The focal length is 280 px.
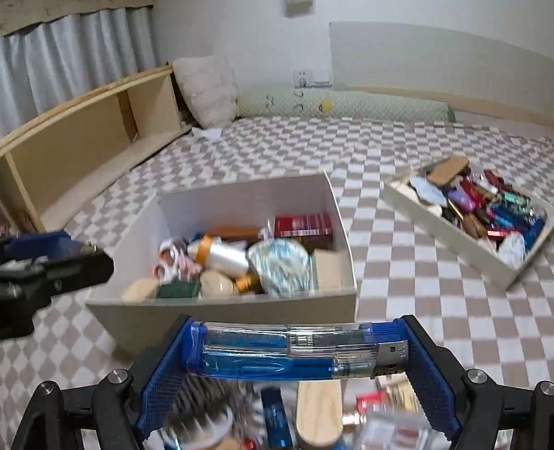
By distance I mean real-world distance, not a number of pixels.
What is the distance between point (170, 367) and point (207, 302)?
178mm

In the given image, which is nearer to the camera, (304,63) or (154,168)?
(154,168)

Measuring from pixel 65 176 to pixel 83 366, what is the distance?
0.79 meters

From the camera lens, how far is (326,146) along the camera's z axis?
831 millimetres

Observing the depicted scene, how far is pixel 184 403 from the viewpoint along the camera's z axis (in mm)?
233

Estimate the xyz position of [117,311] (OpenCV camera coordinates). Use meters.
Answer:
(-0.180, 0.093, 0.268)

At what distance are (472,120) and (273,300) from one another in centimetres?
117.8

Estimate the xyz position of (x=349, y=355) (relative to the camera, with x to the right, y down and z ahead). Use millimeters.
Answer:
(24, 44, 87)

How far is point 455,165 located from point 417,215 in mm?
190

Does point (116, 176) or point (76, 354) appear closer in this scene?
point (76, 354)

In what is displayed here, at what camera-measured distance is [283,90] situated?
1.11 metres

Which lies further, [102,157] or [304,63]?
[304,63]

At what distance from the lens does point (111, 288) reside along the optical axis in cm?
32.4

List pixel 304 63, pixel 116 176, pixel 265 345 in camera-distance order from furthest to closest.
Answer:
pixel 304 63
pixel 116 176
pixel 265 345

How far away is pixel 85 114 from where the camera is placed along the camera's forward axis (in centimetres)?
83.9

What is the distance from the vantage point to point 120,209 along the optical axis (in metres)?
0.66

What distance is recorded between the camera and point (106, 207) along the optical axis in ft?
2.19

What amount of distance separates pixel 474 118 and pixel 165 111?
4.211ft

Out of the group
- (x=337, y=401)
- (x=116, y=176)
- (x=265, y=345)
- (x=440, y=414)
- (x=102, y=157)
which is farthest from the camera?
(x=102, y=157)

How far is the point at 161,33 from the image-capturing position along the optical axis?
113.4 cm

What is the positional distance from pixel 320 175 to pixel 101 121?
978mm

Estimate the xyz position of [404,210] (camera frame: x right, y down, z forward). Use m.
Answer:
(0.240, -0.030, 0.498)

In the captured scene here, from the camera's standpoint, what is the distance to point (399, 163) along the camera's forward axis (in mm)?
671
